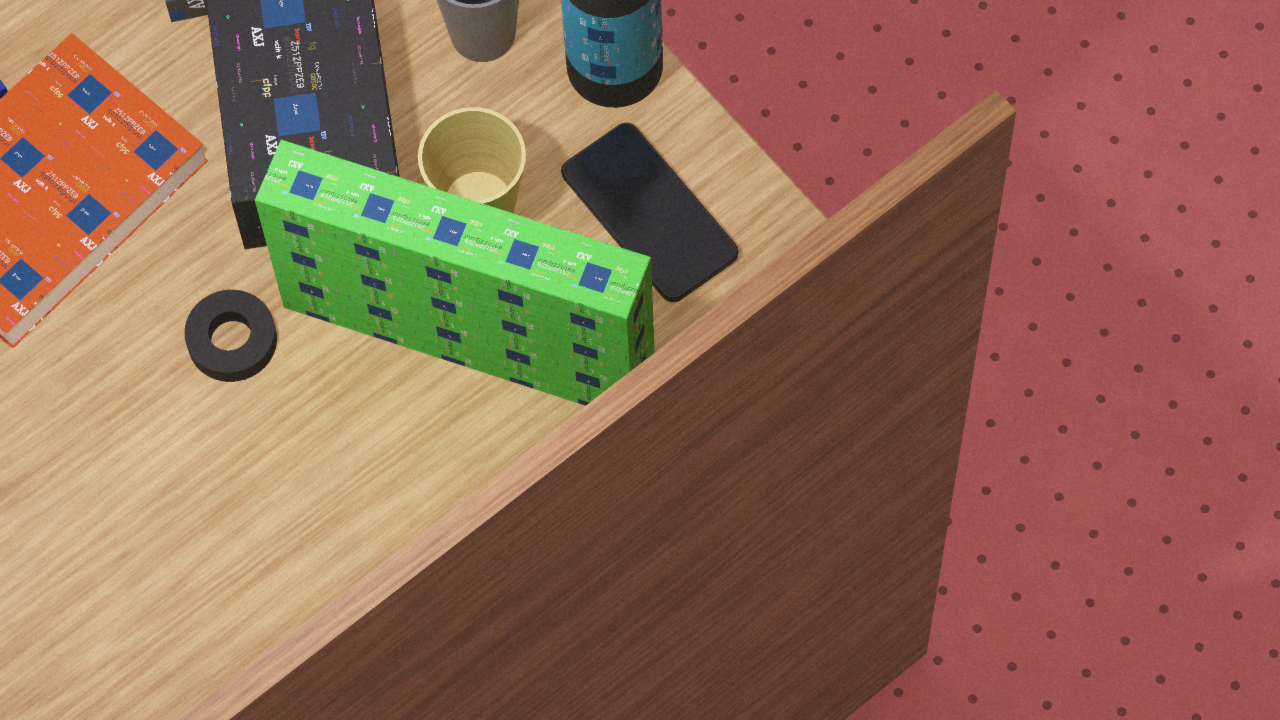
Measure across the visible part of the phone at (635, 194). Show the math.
True size ≈ 14.5 cm
Endpoints: (592, 143), (707, 280)
Apparent size = √((707 − 592)² + (280 − 143)²) = 179 px
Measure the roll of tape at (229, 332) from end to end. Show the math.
True size ≈ 7.3 cm
Endpoints: (219, 291), (241, 380)
Apparent size = √((241 − 219)² + (380 − 291)²) = 92 px
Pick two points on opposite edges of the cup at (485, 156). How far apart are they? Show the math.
True size ≈ 8.1 cm
Endpoints: (423, 136), (523, 168)
Apparent size = √((523 − 423)² + (168 − 136)²) = 105 px
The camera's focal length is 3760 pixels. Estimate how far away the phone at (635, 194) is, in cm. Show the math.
Depth = focal length × true size ÷ apparent size = 3760 × 14.5 ÷ 179 = 304.6 cm
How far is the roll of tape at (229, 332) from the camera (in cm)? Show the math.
Depth = focal length × true size ÷ apparent size = 3760 × 7.3 ÷ 92 = 298.3 cm
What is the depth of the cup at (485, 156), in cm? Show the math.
Depth = focal length × true size ÷ apparent size = 3760 × 8.1 ÷ 105 = 290.1 cm
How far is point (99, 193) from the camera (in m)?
2.88
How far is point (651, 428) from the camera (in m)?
2.44
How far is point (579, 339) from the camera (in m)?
2.72
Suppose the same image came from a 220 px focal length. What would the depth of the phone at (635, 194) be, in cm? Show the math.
Depth = focal length × true size ÷ apparent size = 220 × 14.5 ÷ 179 = 17.8 cm
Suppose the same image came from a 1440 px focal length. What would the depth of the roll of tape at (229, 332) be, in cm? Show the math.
Depth = focal length × true size ÷ apparent size = 1440 × 7.3 ÷ 92 = 114.3 cm
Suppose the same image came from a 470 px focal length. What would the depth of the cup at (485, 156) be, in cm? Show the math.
Depth = focal length × true size ÷ apparent size = 470 × 8.1 ÷ 105 = 36.3 cm
